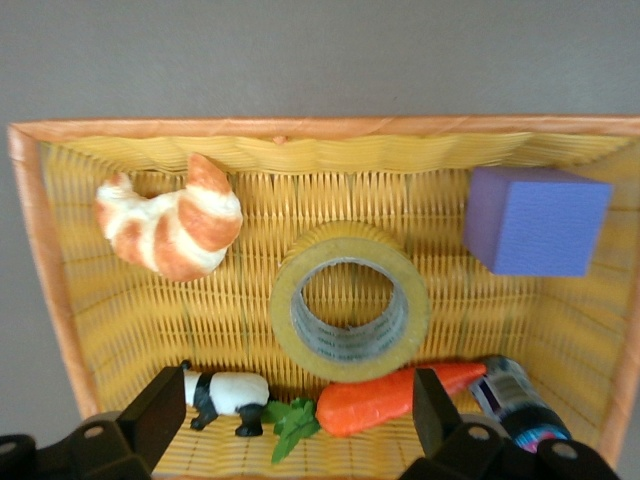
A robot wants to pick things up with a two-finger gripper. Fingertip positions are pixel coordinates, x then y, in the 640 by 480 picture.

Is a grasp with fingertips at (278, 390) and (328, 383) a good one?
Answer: No

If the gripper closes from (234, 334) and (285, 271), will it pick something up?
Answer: No

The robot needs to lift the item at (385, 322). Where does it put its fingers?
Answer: [[262, 305], [316, 300]]

